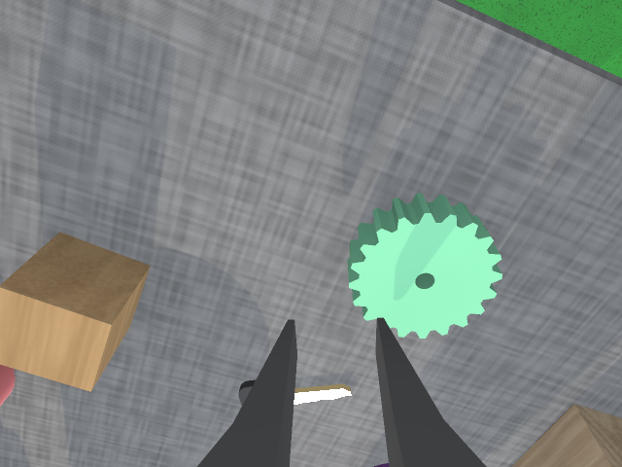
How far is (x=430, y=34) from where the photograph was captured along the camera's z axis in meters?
0.121

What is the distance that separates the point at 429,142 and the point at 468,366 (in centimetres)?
10.1

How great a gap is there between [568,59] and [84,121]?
146mm

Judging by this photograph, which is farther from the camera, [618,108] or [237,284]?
[237,284]

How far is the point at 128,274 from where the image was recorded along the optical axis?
155mm

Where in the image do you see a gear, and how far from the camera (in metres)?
(416, 253), 0.139 metres

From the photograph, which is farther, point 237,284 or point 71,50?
point 237,284

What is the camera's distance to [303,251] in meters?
0.158

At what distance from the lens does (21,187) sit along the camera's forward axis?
0.492 feet

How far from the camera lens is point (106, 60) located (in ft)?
0.423

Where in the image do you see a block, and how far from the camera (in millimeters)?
(66, 311), 133 millimeters

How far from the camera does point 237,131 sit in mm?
137

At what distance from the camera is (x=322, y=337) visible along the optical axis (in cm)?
17.7

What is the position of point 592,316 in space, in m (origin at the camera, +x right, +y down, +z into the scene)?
(0.111, 0.033, 0.167)

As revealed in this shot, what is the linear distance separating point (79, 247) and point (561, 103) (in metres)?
0.165

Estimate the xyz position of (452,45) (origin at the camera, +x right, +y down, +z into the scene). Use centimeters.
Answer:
(4.0, -5.3, 12.2)

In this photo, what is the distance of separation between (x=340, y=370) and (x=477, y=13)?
14.1 centimetres

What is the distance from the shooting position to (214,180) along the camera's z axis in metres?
0.146
